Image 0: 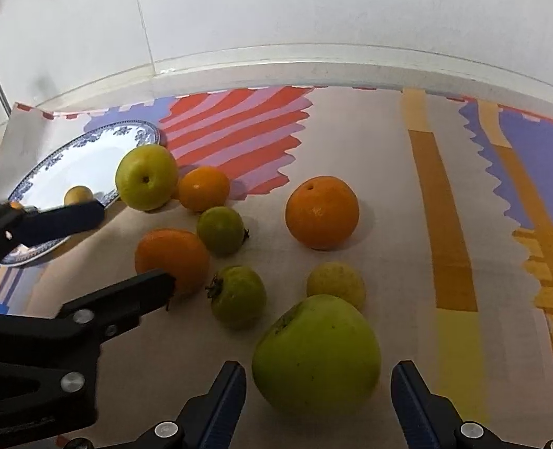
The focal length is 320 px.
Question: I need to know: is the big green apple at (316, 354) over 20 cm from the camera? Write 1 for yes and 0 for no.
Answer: 0

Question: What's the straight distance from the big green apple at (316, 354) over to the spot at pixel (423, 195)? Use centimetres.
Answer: 15.8 cm

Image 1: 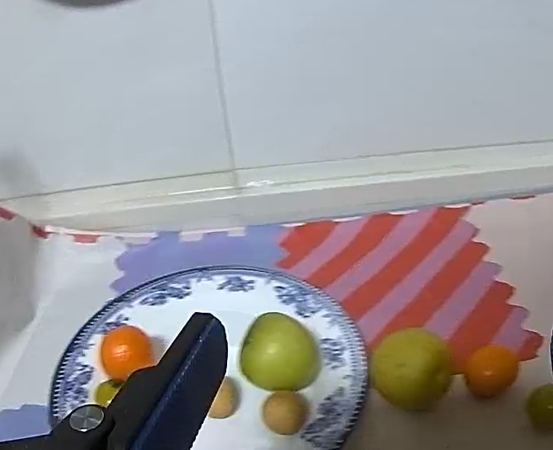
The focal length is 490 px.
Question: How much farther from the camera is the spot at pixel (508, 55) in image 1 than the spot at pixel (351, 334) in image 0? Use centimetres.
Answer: 27.0 cm

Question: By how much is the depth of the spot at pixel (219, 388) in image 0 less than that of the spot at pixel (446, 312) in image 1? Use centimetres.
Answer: 24.4 cm

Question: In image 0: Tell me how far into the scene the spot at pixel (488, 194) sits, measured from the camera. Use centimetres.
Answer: 20.7 cm

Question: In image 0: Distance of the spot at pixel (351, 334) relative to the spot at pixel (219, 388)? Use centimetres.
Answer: 4.7 cm

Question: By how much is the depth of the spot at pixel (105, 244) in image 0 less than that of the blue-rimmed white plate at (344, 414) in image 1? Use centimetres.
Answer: 5.0 cm

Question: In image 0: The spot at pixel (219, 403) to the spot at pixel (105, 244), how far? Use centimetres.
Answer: 17.7 cm

